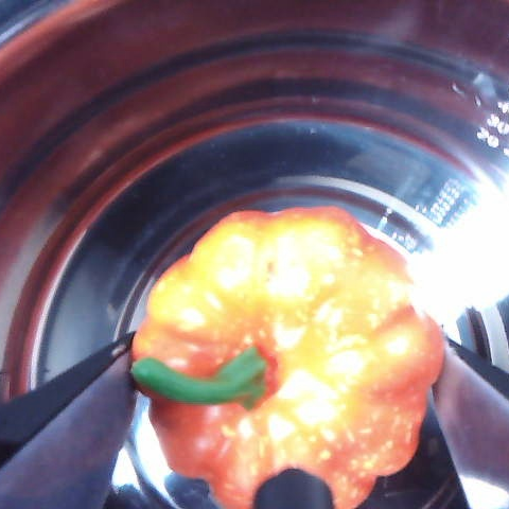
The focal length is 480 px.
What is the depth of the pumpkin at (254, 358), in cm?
11.3
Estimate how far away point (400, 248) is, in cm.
19.0
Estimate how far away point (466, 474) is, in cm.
11.0
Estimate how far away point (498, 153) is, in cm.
15.2
